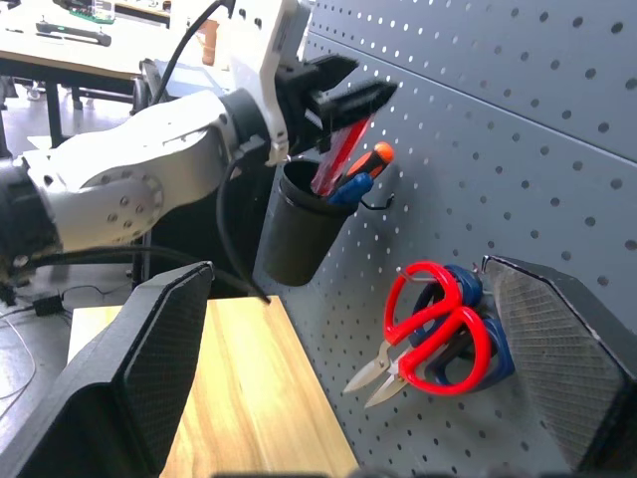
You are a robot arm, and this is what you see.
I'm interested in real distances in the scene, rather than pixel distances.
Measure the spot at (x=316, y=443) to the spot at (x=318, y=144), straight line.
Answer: 32.6 centimetres
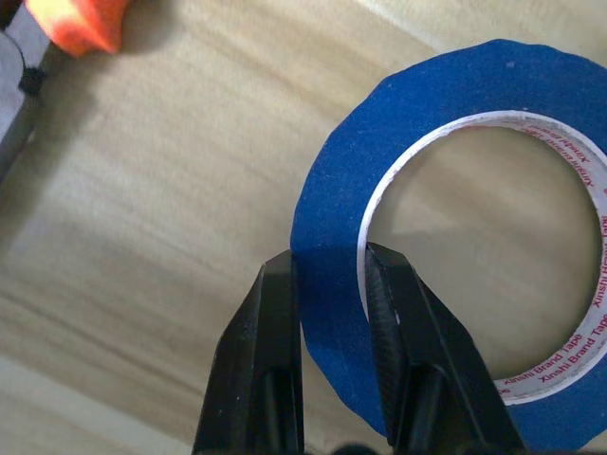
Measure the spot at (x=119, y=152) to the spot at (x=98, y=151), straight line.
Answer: 0.6 centimetres
